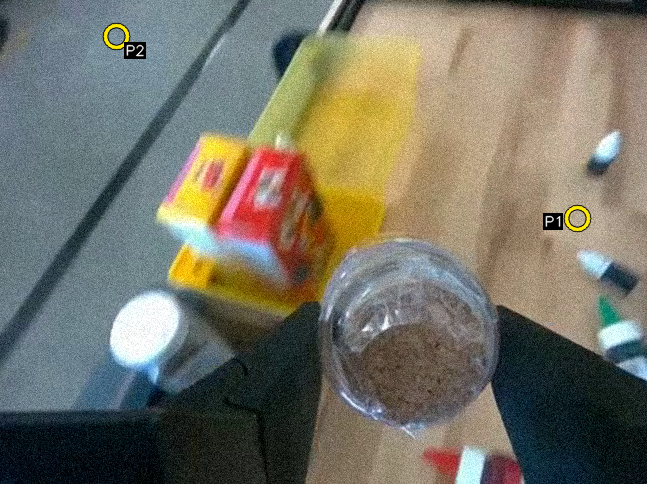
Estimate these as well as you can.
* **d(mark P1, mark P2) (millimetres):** 2447
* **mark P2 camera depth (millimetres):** 2238
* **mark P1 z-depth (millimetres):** 370
